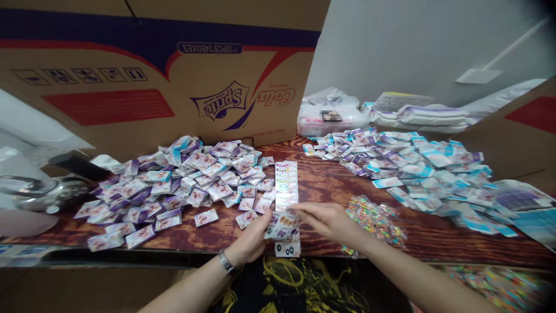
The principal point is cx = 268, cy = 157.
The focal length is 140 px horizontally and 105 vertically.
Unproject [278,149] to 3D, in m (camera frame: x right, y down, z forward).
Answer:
(0.049, -0.050, 0.665)

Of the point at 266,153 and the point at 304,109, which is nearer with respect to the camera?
the point at 266,153

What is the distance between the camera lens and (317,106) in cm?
74.2

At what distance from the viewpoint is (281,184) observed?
47.5 cm

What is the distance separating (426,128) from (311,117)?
1.686 ft

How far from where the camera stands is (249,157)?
0.500 m

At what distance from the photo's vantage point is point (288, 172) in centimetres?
51.7

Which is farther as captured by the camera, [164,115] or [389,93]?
[389,93]

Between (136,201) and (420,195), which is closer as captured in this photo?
(136,201)

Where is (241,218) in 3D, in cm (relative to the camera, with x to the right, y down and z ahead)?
(-7.6, 22.6, 38.1)

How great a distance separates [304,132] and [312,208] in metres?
0.577

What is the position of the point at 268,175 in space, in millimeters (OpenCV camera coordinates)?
(0, 98, 544)

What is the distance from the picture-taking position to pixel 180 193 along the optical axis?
1.370 feet

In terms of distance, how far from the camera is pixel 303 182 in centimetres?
51.9

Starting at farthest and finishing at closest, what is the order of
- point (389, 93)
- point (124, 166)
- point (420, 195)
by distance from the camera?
point (389, 93) → point (420, 195) → point (124, 166)

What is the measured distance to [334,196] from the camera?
480 millimetres

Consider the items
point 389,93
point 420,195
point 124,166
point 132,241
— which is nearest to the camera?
point 132,241

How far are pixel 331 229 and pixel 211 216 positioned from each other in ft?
1.082

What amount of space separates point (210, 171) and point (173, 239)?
0.837 ft

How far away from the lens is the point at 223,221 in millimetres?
400

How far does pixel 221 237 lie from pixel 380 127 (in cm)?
86.5

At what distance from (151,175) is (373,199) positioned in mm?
721

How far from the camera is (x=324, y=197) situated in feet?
1.538
